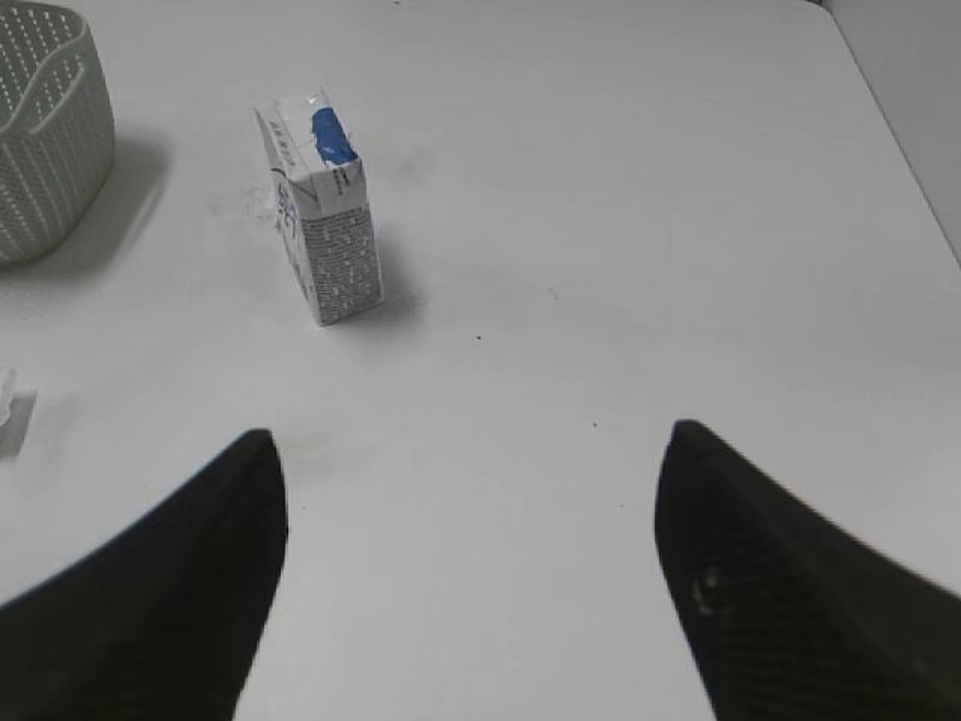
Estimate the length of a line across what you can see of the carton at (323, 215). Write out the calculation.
Actual size ≈ 11.4 cm
Opposite edges: (301, 99), (344, 318)
Size in the image = √((344 − 301)² + (318 − 99)²) = 223 px
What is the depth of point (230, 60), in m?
0.558
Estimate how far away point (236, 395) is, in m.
0.375
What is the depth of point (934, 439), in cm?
36.5
